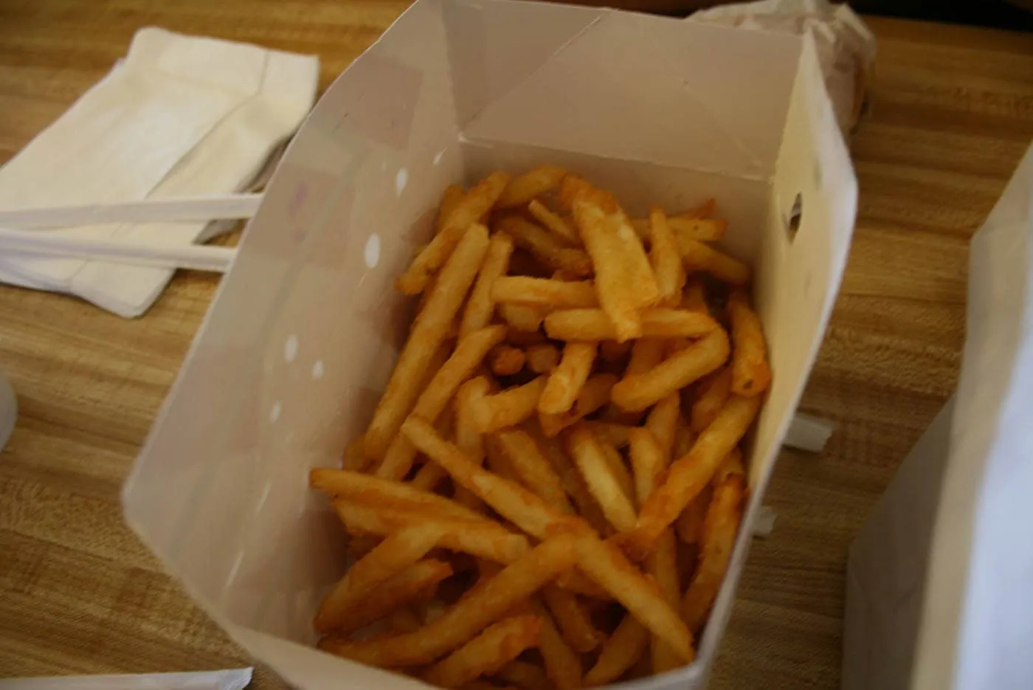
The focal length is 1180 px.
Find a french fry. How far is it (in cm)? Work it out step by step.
Location: (466, 610)
Edge pixels: (361, 662), (600, 542)
Size in pixels = sqrt((600 - 361)^2 + (662 - 542)^2) = 267 px
Physical size: about 7.5 cm
Distance = focal length * physical size / size in pixels = 1180 * 7.5 / 267 = 33.1 cm
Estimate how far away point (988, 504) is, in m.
0.28
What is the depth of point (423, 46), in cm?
42.6
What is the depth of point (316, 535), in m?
0.39
